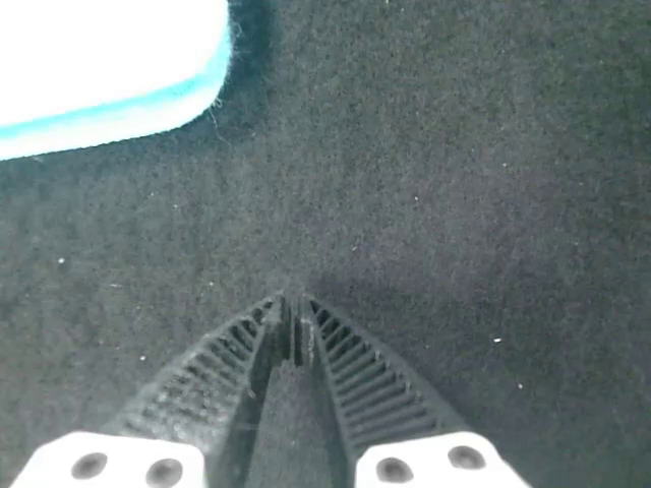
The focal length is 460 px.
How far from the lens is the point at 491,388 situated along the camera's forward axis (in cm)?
14.5

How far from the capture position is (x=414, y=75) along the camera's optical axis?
154 mm

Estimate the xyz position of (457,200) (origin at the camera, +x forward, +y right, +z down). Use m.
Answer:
(0.149, 0.041, -0.014)

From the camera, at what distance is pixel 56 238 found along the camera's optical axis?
0.516 ft

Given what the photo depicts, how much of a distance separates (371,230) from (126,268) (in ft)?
0.28

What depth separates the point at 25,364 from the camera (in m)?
0.15

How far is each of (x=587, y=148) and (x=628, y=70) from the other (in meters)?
0.03

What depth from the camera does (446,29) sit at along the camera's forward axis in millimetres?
155

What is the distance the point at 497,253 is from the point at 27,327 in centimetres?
15.9

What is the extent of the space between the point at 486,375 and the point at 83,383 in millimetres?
132

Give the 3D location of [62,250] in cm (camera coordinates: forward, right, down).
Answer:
(15.7, -9.2, 0.2)

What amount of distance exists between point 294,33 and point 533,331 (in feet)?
0.41

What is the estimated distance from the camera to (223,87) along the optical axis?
15.7 centimetres

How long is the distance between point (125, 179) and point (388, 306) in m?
0.10

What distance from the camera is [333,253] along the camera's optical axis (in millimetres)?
151

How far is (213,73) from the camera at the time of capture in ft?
0.49

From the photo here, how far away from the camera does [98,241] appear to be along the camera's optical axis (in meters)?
0.16

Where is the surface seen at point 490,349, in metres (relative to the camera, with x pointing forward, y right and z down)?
(0.146, 0.050, 0.033)
